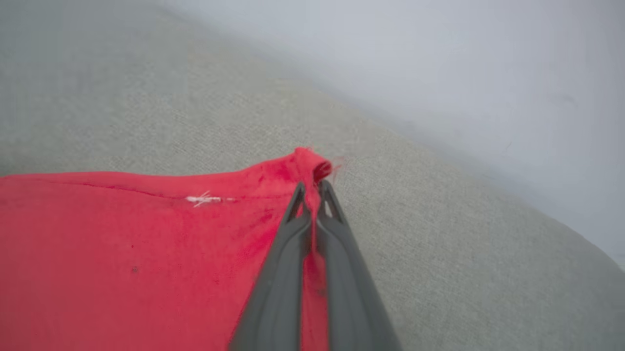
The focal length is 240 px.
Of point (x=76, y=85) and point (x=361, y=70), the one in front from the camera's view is point (x=76, y=85).
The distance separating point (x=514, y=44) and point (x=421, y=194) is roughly 0.229 m.
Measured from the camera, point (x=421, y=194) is 0.265 m away.
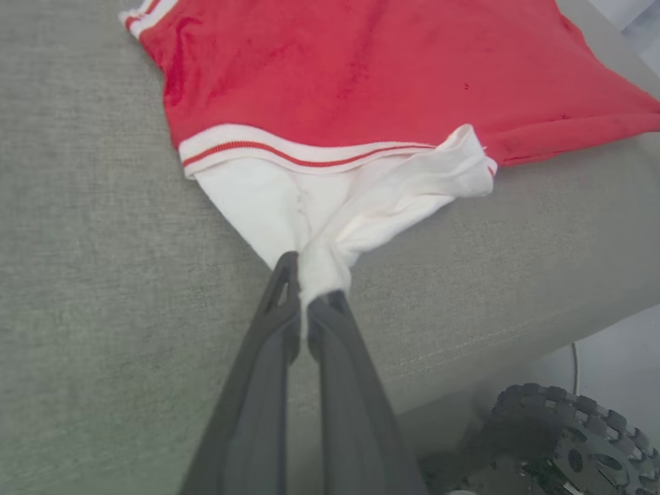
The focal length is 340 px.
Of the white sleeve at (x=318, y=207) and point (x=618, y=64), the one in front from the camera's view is the white sleeve at (x=318, y=207).
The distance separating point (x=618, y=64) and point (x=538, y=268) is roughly 0.360 m.
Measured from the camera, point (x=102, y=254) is 0.136 m away.
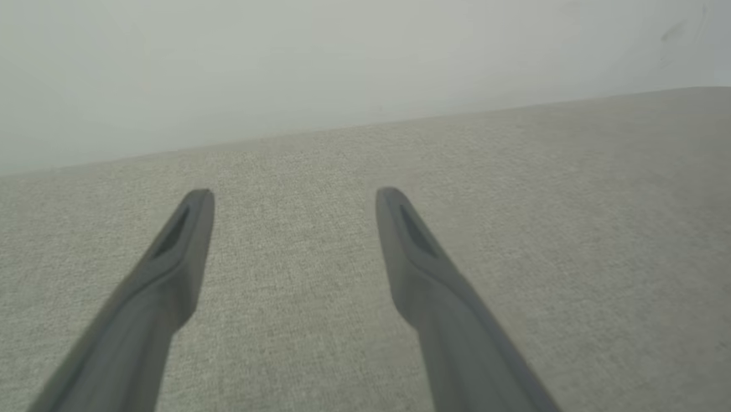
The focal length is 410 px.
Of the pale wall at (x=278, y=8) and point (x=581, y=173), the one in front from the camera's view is point (x=581, y=173).
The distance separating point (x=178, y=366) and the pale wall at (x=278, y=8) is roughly 0.406 m.
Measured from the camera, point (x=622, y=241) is 0.250 m away.
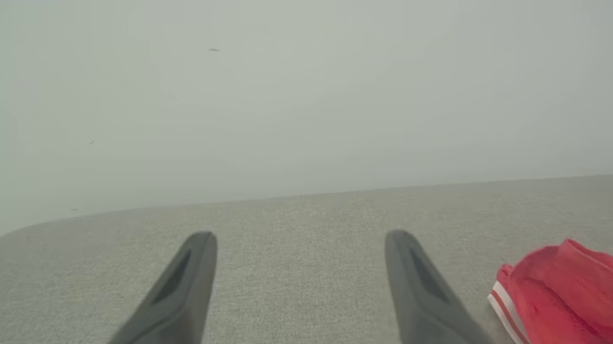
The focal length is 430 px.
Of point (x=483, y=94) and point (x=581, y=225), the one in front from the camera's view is point (x=581, y=225).
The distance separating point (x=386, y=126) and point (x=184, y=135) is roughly 0.314 m.
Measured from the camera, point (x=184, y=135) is 0.675 m away.
